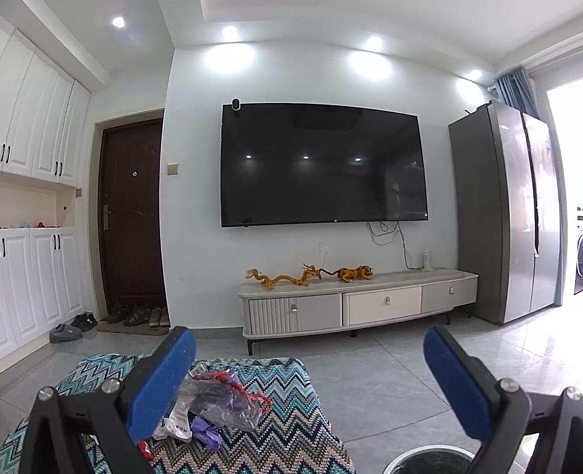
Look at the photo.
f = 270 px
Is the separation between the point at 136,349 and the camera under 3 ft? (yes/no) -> No
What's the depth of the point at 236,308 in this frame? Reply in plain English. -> It's about 6.1 ft away.
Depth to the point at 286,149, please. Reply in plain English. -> It's 6.0 ft away.
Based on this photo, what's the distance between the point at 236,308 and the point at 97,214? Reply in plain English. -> Estimated: 6.0 ft.
